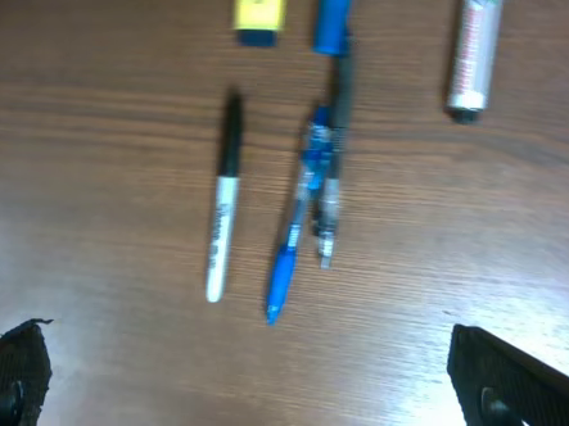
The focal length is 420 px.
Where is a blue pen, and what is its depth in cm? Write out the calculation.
Pixel: (315, 157)
Edge pixels: (270, 323), (327, 113)
Size in the image = √((327 − 270)² + (323 − 113)²) = 218 px
Real size ≈ 14.1 cm
Depth = focal length × real size / size in the image = 420 × 14.1 / 218 = 27.2 cm
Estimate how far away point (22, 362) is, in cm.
8.3
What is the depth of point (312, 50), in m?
0.250
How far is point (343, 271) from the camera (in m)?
0.269
